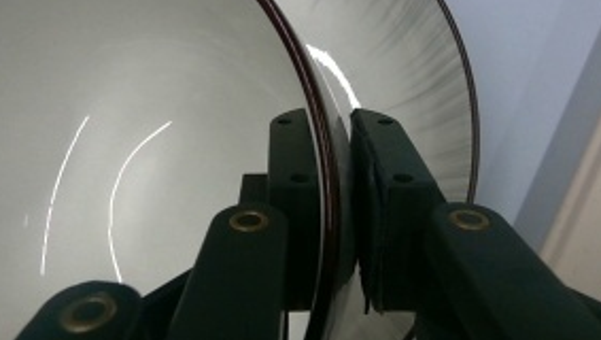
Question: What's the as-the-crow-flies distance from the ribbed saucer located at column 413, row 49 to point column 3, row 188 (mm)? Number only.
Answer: 140

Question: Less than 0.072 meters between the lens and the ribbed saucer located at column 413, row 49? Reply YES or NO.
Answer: NO

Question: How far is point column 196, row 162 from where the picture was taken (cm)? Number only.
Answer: 14.2

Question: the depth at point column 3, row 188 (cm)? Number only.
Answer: 15.2

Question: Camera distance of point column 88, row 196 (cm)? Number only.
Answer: 16.3

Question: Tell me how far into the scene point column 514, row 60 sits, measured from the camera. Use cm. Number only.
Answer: 14.8

